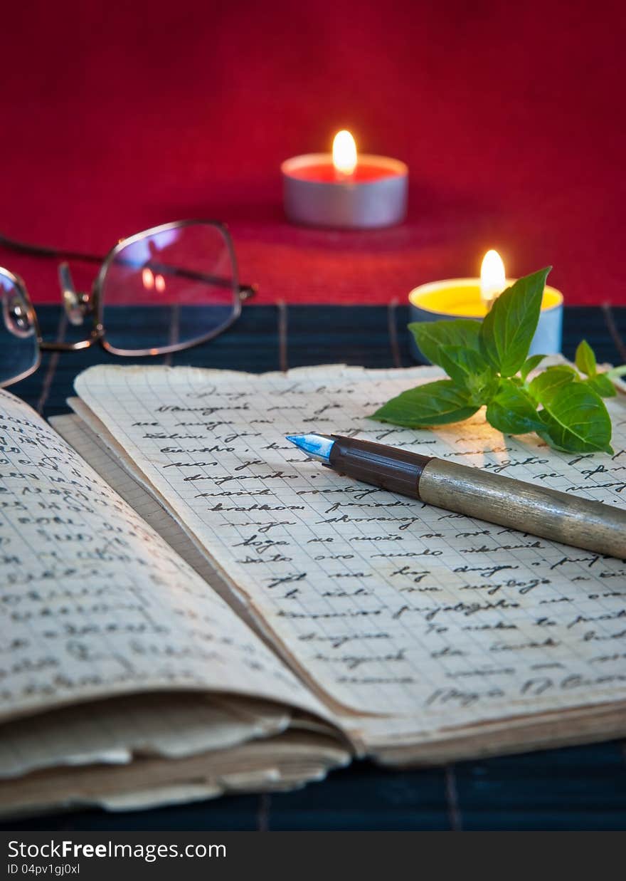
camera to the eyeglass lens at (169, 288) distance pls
48.1 centimetres

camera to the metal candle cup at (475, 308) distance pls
44.8 centimetres

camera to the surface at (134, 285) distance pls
47.4 centimetres

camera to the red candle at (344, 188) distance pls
56.7 centimetres

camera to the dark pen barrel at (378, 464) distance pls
35.5 centimetres

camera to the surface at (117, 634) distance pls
29.6 centimetres

